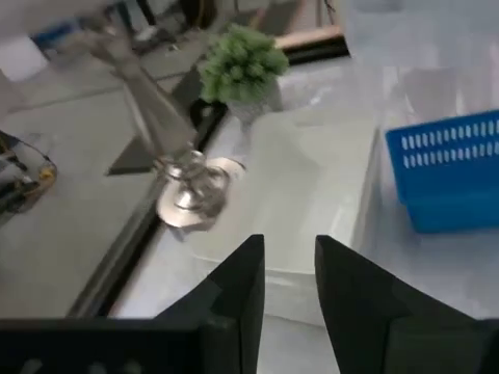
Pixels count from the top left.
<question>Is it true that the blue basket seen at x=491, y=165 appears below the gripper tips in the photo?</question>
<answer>no</answer>
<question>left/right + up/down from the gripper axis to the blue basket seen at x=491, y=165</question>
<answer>right: 23.6 cm, down: 4.2 cm</answer>
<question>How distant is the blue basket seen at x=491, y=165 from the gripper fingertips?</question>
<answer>34.7 cm</answer>
